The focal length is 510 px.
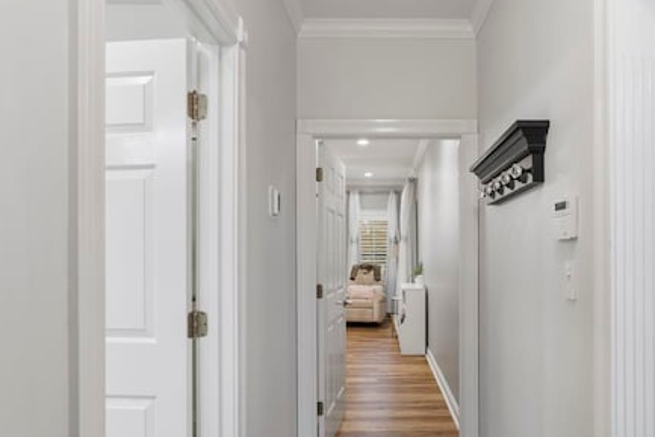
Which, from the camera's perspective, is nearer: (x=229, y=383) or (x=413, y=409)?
(x=229, y=383)

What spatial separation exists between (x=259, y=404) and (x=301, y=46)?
2156 mm

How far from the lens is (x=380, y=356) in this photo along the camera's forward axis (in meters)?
6.24

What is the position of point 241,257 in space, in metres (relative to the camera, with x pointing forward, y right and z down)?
(1.82, -0.29, 0.14)

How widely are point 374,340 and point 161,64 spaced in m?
6.05

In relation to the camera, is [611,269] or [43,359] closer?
[43,359]

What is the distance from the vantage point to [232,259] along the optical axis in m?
1.76

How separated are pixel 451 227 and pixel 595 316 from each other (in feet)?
10.1

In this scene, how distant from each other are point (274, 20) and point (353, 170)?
5.65 metres

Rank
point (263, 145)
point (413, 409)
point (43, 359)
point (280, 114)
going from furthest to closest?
point (413, 409)
point (280, 114)
point (263, 145)
point (43, 359)

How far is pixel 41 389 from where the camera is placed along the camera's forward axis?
0.79 meters

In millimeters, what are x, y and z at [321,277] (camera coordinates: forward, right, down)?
(3264, -30, 379)

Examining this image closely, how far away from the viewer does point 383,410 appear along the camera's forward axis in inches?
161

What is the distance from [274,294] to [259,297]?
351 millimetres

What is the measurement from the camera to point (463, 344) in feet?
10.1

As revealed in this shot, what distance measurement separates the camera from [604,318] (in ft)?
3.98

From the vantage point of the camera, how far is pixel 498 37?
2.54 m

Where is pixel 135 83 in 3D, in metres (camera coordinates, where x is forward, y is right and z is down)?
(1.84, -0.64, -0.45)

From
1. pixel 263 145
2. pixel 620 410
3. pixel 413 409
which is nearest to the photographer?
pixel 620 410

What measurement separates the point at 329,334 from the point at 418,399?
60.1 inches

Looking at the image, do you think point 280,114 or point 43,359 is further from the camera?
point 280,114

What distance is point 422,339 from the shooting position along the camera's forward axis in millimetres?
6205

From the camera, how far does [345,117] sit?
10.4ft
